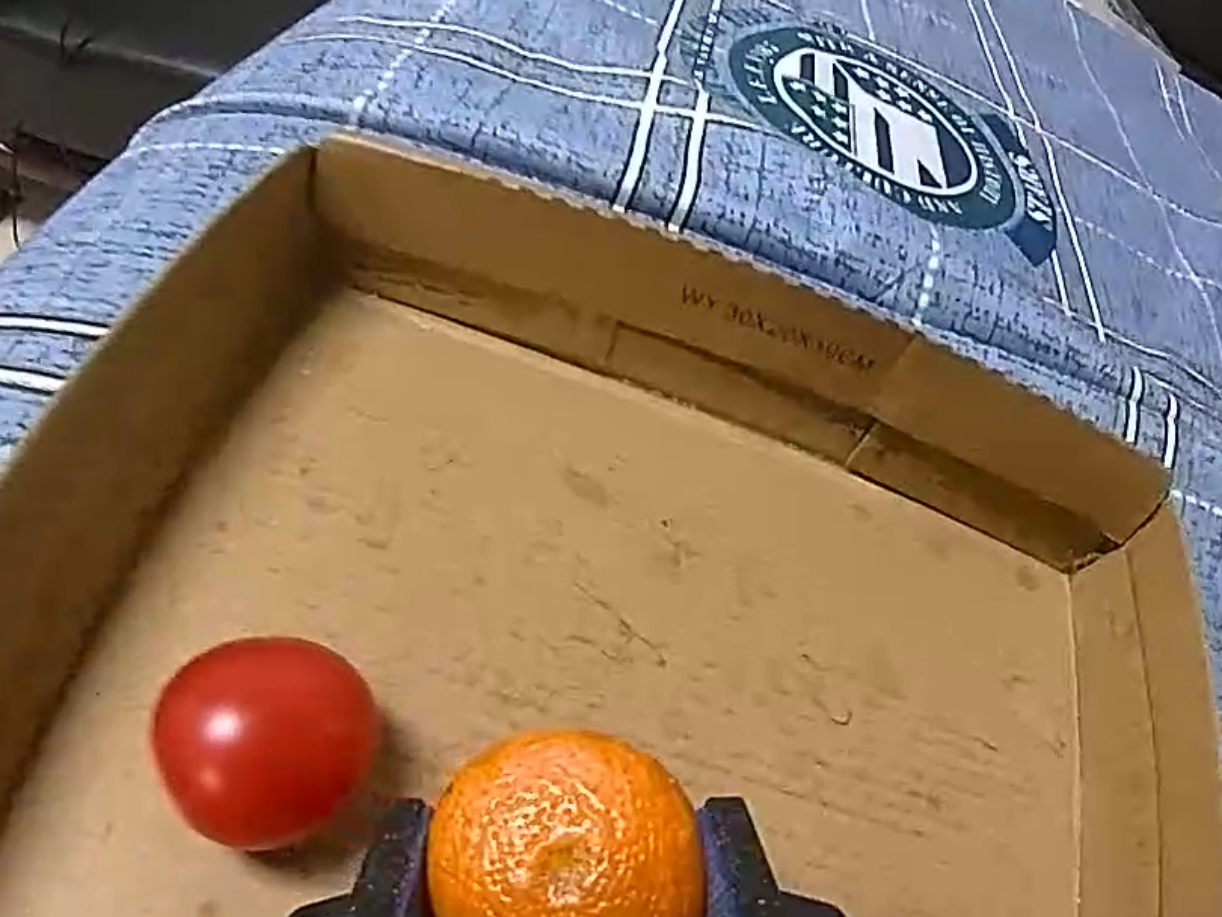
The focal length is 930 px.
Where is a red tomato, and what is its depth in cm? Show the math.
Position in the image: (267, 727)
Opposite edges: (220, 644), (313, 830)
Span in the image = sqrt((313 - 220)**2 + (830 - 644)**2) = 208 px
Actual span ~ 2.8 cm
Depth = focal length * actual span / span in the image = 930 * 2.8 / 208 = 12.5 cm
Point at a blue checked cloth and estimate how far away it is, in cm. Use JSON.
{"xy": [694, 33], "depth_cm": 29.7}
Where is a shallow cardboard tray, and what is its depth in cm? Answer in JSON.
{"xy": [485, 435], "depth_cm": 18.0}
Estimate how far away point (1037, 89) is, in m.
0.37
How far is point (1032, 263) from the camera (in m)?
0.28
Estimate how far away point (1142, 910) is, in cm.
14.5
